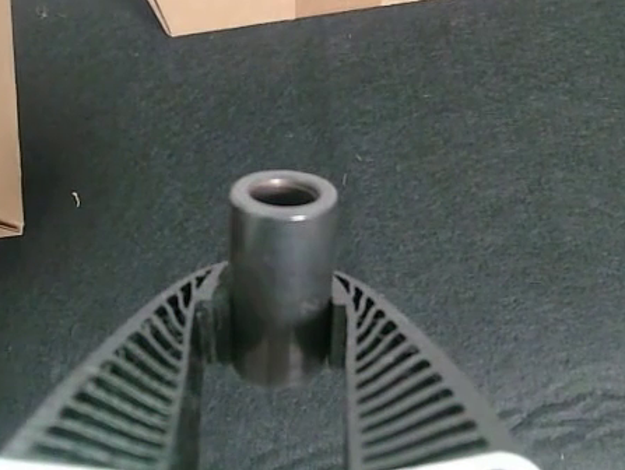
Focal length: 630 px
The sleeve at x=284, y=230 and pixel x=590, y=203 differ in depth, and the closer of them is the sleeve at x=284, y=230.
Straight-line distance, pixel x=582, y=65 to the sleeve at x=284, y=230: twenty-four centimetres.
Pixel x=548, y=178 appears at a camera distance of twenty-eight centimetres.
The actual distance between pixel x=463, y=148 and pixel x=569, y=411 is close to twelve centimetres.
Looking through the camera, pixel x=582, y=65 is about twenty-nine centimetres away.
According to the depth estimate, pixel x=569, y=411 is twenty-seven centimetres from the camera.
